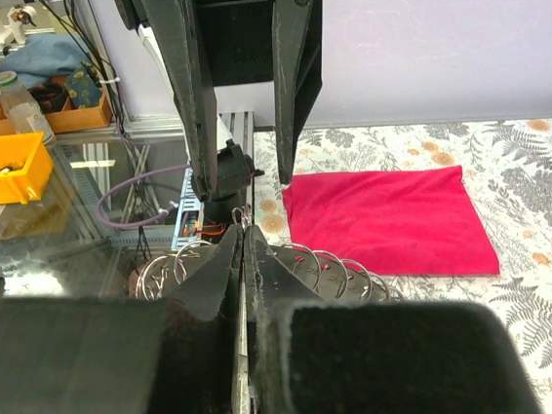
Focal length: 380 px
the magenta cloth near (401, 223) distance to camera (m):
0.596
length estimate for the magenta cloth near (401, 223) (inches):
11.6
